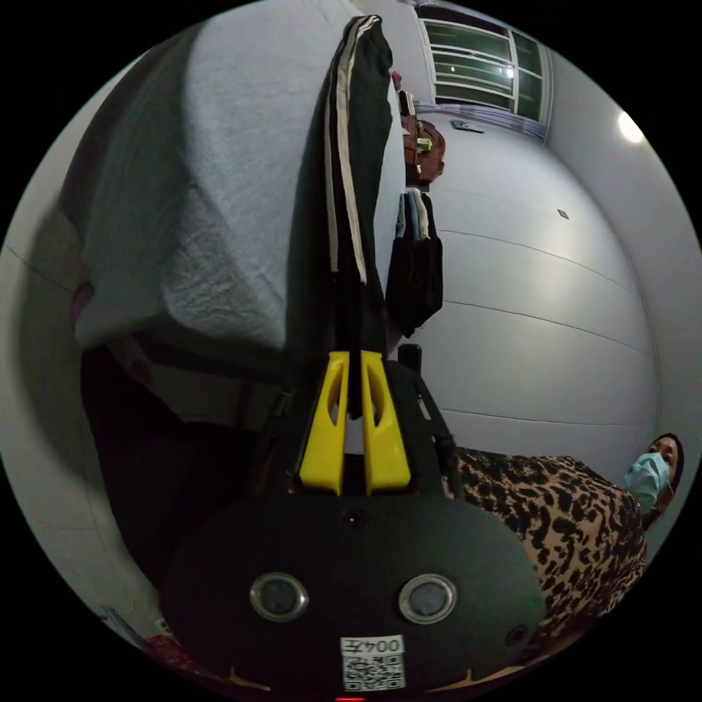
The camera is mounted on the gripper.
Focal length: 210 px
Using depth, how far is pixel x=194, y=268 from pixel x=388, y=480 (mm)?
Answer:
roughly 139 millimetres
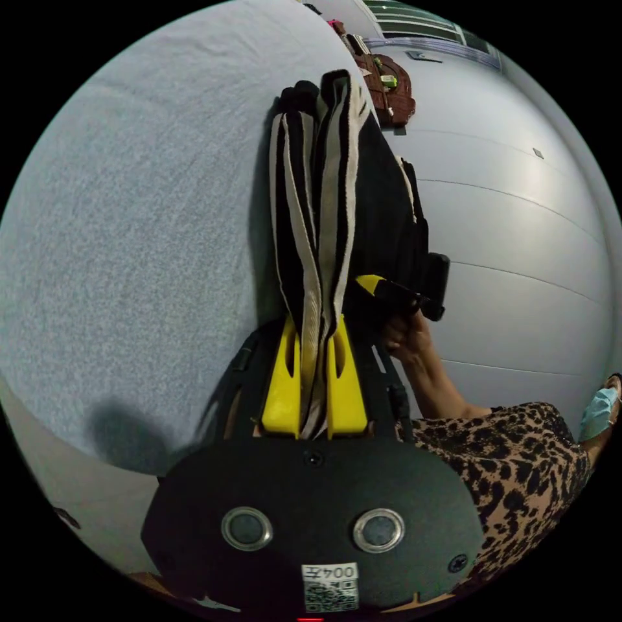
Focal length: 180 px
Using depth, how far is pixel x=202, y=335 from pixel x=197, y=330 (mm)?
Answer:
roughly 5 millimetres
